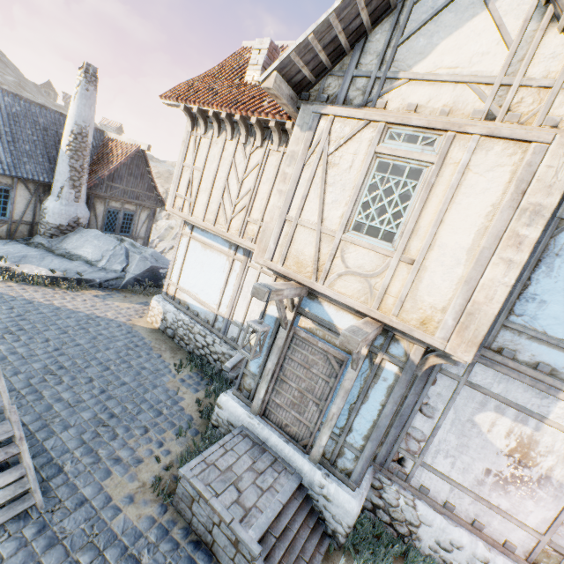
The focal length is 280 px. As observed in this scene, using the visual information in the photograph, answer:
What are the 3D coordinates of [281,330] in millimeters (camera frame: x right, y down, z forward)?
(-9, 937, 5504)

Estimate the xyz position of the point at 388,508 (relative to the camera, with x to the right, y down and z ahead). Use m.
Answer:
(2.04, 4.34, 5.42)

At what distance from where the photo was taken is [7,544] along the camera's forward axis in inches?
143

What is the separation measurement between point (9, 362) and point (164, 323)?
3934mm

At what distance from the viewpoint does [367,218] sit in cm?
456

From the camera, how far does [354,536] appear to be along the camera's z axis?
508 centimetres

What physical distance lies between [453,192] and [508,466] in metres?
4.62

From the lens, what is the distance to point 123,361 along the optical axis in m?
7.63

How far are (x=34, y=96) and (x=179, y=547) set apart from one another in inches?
3647

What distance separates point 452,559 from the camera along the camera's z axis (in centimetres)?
497

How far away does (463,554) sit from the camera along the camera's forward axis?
4.89 metres

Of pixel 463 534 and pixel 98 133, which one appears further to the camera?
pixel 98 133

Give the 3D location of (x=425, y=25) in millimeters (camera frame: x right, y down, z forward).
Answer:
(2166, -3886, 4266)

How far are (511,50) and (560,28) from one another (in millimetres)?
472

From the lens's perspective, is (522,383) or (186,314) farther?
(186,314)

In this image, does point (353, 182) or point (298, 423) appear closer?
point (353, 182)

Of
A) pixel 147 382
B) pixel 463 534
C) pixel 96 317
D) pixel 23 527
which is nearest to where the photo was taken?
pixel 23 527

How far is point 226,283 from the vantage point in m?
8.41

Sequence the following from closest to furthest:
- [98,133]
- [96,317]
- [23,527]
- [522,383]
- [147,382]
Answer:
1. [23,527]
2. [522,383]
3. [147,382]
4. [96,317]
5. [98,133]

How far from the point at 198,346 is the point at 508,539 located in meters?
7.95

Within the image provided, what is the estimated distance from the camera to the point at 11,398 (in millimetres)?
5535

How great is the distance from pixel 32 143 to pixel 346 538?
17.3 metres

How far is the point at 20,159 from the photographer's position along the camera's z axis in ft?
37.8
